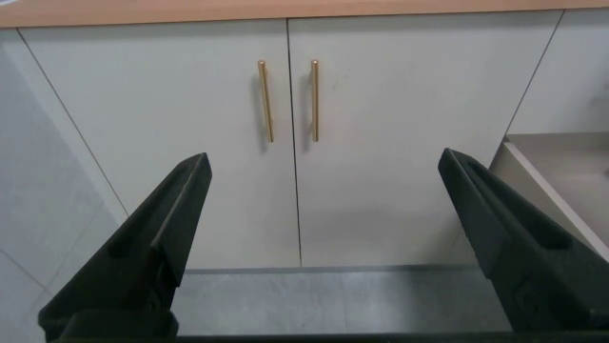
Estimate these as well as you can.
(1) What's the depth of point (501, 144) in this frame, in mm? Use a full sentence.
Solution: The estimated depth of point (501, 144) from the camera is 597 millimetres.
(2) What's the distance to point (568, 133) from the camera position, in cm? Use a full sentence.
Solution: Point (568, 133) sits 58.1 centimetres from the camera.
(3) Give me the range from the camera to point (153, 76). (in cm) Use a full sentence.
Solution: Point (153, 76) has a depth from the camera of 47.7 centimetres.
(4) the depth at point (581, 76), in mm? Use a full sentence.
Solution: The depth of point (581, 76) is 503 millimetres.
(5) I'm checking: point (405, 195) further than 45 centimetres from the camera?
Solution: yes
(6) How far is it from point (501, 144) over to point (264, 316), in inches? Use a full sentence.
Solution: The estimated distance from point (264, 316) to point (501, 144) is 28.4 inches.
